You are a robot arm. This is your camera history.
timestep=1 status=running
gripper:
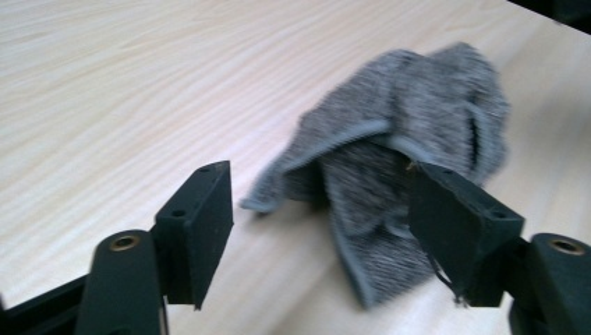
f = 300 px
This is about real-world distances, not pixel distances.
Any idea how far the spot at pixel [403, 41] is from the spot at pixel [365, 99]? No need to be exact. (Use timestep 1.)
21 cm
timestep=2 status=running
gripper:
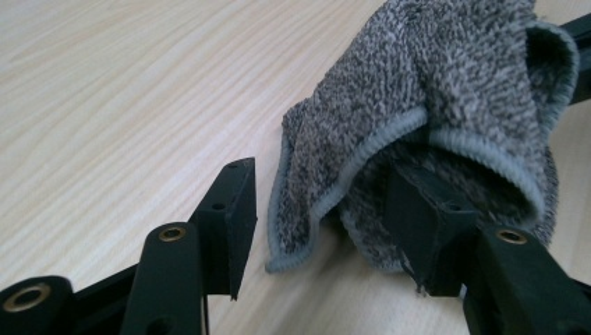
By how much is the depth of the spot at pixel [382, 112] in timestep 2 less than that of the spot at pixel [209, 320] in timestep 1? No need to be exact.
5 cm
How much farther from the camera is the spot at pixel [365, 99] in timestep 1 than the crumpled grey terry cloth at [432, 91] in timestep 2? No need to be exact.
5 cm
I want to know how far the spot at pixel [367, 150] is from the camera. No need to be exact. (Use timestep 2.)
10 cm
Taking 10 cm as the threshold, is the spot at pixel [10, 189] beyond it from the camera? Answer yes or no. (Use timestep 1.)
Yes
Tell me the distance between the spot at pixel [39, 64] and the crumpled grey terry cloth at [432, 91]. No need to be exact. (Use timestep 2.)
23 cm
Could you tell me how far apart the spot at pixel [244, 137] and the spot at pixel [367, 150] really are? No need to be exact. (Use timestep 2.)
9 cm
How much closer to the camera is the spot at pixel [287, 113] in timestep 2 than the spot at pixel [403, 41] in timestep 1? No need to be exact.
14 cm
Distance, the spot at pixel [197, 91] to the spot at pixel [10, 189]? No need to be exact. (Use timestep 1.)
13 cm
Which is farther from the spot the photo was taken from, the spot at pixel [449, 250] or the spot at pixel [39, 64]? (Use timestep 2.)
The spot at pixel [39, 64]
